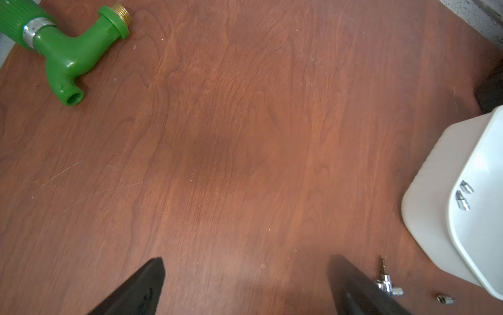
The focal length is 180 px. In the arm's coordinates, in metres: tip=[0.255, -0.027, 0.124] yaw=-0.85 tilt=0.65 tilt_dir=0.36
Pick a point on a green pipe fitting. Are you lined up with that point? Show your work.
Green pipe fitting: at (72, 55)
Where the gripper would land if it went straight down: (223, 221)
Offset right in the image ≈ -0.144 m
Offset up in the image ≈ 0.151 m
Image right, in the arm's axes = (cos(yaw), sin(yaw)) = (cos(-0.85), sin(-0.85)) = (0.660, -0.751)
Image up, in the arm's axes = (-sin(yaw), cos(yaw)) = (0.751, 0.660)
Move = offset right · image right + offset up · image up = -0.144 · (0.660, -0.751) + 0.151 · (0.751, 0.660) = (0.018, 0.208) m
Goal = tip + move = (0.255, -0.027) + (0.018, 0.208) = (0.273, 0.181) m
Length of the move = √(0.018² + 0.208²) = 0.209 m
Lined up (within 0.02 m)? 0.209 ≥ 0.02, so no
